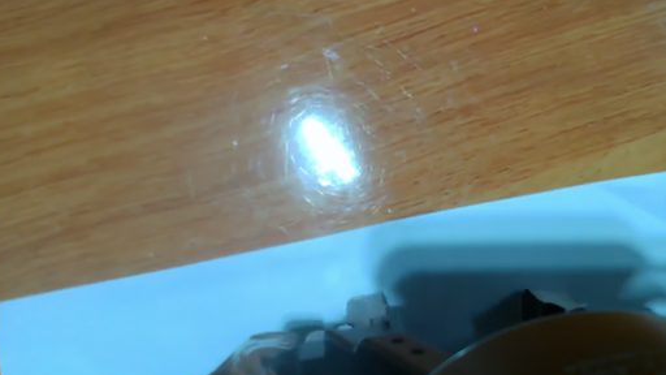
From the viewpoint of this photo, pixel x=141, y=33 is 9 in away.
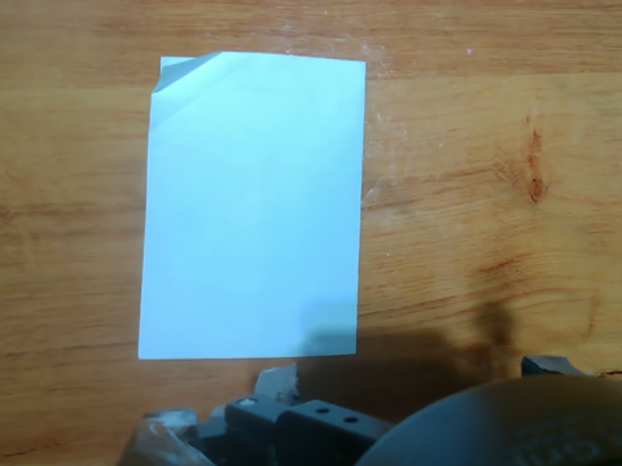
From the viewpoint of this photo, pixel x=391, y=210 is 17 in away.
